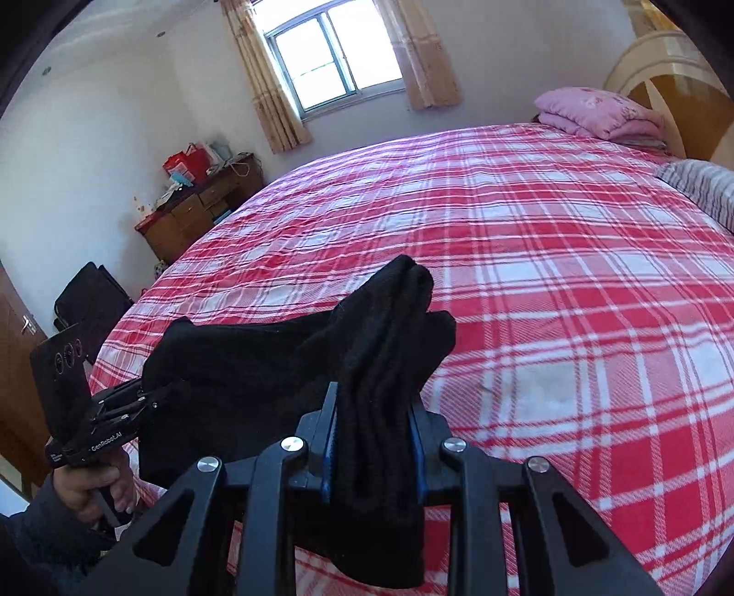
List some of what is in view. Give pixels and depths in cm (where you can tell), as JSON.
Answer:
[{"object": "cluttered wooden desk", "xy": [197, 206], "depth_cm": 174.9}, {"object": "black bag", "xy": [92, 294]}, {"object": "pants", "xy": [257, 362], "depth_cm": 18.6}]

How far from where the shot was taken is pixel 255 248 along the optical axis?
59.1 centimetres

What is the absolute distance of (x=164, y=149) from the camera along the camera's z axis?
5.920ft

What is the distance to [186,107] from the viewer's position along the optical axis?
1892mm

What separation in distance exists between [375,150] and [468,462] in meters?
1.289

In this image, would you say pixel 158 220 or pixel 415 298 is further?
pixel 158 220

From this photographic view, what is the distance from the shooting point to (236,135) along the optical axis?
2.123 metres

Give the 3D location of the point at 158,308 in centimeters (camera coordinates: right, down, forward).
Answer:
(-51.6, -1.7, 55.8)

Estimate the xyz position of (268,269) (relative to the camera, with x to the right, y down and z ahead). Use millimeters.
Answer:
(-180, -83, 482)

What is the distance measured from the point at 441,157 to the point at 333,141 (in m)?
1.733

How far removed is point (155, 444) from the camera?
166 millimetres

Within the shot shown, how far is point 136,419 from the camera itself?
0.154 meters

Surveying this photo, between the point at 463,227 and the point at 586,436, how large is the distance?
0.329 m

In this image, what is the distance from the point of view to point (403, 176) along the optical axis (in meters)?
0.660

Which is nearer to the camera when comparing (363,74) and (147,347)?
(147,347)

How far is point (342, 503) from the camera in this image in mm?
75

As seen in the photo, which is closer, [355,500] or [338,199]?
[355,500]

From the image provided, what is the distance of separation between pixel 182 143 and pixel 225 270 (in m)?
2.642
